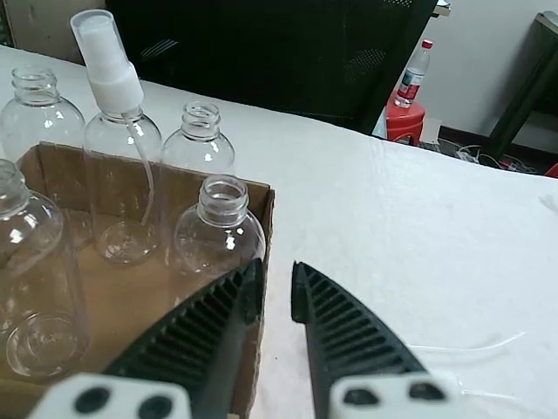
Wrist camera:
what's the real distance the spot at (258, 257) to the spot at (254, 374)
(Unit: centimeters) 5.1
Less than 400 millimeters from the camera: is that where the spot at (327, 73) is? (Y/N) N
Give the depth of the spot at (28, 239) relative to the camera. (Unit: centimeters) 14.1
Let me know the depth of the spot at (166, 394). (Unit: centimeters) 6.9
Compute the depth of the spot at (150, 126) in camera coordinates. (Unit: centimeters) 20.9
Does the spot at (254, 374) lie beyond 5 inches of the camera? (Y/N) Y
